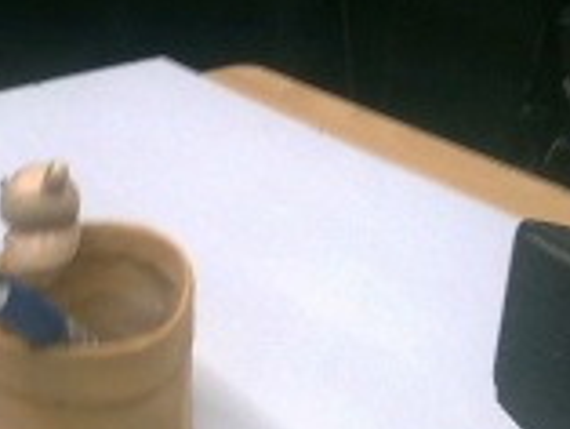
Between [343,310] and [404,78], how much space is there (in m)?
1.283

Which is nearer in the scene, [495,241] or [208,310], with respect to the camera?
[208,310]

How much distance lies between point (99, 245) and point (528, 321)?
197 mm

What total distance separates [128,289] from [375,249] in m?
0.185

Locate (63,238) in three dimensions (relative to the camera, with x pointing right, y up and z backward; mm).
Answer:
(-74, -8, -254)

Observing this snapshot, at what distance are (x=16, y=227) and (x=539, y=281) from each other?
0.189 metres

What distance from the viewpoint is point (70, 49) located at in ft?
4.582

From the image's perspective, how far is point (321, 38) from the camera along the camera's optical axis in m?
1.645

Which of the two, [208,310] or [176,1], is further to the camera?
[176,1]

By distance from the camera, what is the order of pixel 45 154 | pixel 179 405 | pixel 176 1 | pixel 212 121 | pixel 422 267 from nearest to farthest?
pixel 179 405 < pixel 422 267 < pixel 45 154 < pixel 212 121 < pixel 176 1

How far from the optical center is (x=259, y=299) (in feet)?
1.248

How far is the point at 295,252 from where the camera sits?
0.426 m

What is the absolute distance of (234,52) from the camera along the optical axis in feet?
5.442

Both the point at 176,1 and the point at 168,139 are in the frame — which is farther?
the point at 176,1

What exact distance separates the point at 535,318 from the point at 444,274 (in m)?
0.327

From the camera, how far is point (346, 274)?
411mm

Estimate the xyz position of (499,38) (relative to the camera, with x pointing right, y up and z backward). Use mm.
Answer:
(402, 342, -1638)

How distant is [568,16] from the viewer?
1.998 meters

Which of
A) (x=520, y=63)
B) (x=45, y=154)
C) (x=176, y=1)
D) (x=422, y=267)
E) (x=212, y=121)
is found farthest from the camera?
(x=520, y=63)

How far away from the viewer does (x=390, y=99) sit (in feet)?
5.288

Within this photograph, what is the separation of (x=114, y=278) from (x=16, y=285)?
0.331 feet

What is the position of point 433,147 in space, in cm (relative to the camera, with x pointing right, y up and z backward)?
(10.6, 5.0, -61.8)

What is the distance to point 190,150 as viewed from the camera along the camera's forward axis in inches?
20.87
